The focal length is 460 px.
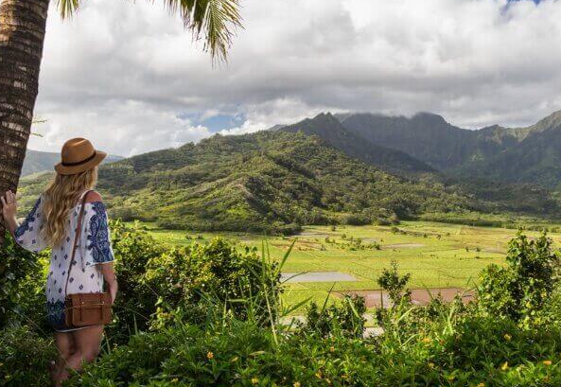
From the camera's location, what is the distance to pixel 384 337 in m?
2.93

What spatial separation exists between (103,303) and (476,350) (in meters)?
2.16

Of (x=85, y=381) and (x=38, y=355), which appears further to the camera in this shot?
(x=38, y=355)

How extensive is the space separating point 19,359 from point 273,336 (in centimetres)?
158

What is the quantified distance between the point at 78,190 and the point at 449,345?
2401 millimetres

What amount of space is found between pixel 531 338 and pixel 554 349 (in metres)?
0.19

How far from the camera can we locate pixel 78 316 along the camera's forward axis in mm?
2877

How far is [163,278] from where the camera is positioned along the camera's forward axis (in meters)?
5.81

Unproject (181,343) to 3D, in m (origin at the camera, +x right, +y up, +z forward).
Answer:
(-0.50, -0.76, 2.48)

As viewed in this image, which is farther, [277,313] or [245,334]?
[277,313]

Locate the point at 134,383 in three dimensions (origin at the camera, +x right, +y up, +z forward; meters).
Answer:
(-0.58, -0.77, 2.00)

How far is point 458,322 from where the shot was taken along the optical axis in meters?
2.78

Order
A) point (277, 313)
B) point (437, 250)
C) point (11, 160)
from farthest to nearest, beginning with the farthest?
point (437, 250) > point (11, 160) > point (277, 313)

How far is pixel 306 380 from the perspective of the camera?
206 cm

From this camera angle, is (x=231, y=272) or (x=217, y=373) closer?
(x=217, y=373)

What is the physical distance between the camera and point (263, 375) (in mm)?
2114

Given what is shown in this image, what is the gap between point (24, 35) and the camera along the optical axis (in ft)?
11.5

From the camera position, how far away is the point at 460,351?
2369mm

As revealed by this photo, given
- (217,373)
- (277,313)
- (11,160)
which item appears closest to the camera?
(217,373)

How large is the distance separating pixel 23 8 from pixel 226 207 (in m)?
53.8

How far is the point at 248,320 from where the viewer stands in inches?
106

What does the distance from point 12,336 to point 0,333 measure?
8.0 inches

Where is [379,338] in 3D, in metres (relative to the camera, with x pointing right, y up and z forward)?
(0.66, -0.95, 3.05)
